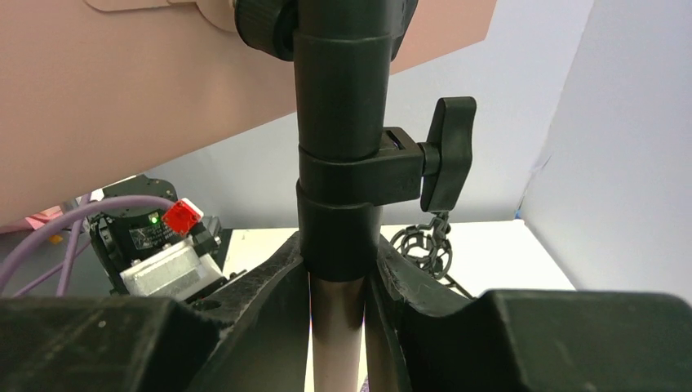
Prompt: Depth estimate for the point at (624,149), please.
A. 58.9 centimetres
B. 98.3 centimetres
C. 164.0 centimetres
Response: A. 58.9 centimetres

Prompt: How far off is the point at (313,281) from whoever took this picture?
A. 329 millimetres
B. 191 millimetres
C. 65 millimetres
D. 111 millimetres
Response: D. 111 millimetres

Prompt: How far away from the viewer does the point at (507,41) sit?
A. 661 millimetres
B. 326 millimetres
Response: A. 661 millimetres

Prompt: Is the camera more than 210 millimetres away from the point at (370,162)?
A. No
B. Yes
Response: A. No

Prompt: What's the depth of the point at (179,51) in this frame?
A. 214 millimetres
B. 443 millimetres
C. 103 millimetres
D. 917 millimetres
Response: C. 103 millimetres

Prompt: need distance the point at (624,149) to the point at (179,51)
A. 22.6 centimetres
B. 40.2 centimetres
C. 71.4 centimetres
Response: C. 71.4 centimetres

